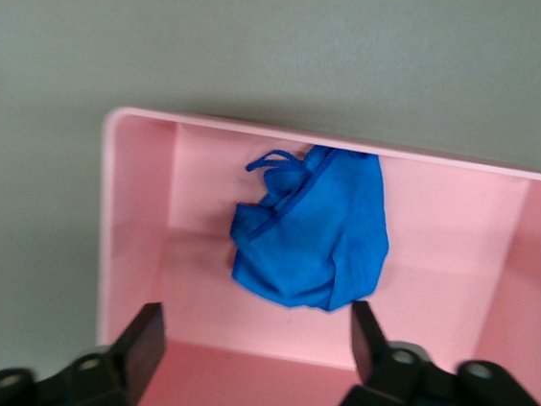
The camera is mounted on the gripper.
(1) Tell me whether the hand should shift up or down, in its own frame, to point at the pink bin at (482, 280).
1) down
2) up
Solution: 1)
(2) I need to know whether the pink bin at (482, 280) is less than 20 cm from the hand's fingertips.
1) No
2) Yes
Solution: 1)
